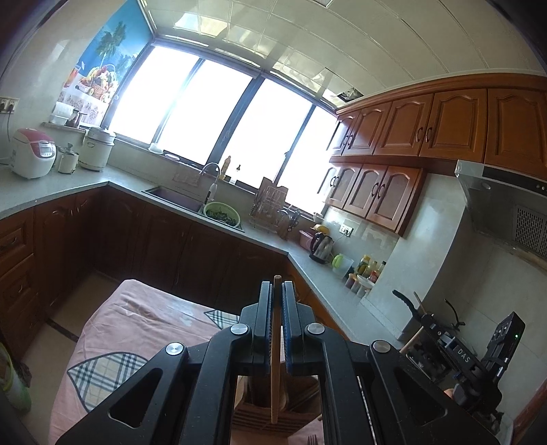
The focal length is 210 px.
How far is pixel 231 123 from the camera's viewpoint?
184.7cm

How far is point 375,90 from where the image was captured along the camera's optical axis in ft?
4.295

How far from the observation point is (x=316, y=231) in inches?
78.78

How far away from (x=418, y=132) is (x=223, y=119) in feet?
5.654

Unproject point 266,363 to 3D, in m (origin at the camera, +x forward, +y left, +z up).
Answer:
(0.065, 0.003, -0.046)

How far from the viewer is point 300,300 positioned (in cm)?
122.7

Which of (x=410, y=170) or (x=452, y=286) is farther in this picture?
(x=410, y=170)

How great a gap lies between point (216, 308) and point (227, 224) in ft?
2.189

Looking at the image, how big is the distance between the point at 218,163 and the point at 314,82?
4.093ft

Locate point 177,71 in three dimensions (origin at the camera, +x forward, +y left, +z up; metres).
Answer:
(1.502, 1.013, 1.666)

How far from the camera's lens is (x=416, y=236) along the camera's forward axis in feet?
3.260

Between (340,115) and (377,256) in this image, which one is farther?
(340,115)

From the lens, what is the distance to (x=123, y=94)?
1.375 m

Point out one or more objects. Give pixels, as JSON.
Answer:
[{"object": "slatted wooden holder", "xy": [259, 407]}]

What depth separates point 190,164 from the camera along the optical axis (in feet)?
5.987

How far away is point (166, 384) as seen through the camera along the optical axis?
0.149 ft

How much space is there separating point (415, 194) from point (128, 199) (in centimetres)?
180.1

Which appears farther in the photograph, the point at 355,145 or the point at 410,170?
the point at 355,145
